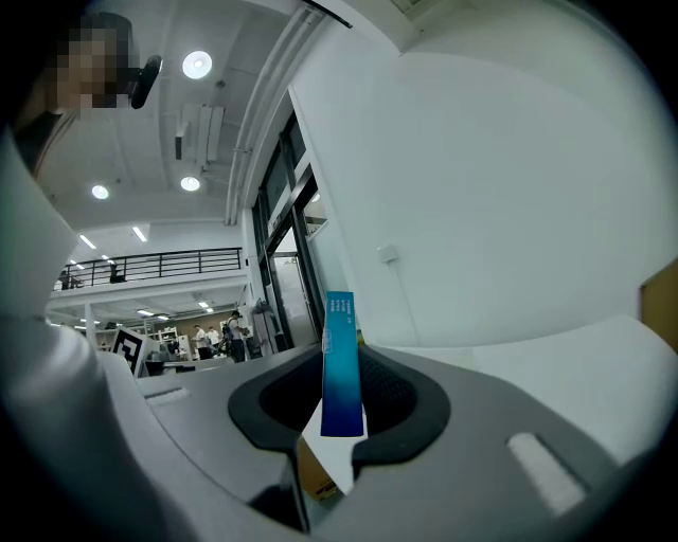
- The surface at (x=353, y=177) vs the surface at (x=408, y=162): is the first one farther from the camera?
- yes
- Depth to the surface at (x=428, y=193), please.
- 648 mm
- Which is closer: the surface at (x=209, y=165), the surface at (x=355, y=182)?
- the surface at (x=355, y=182)
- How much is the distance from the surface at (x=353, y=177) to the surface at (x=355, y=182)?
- 48 mm
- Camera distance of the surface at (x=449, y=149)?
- 529 mm
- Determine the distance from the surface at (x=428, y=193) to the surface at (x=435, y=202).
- 61 mm
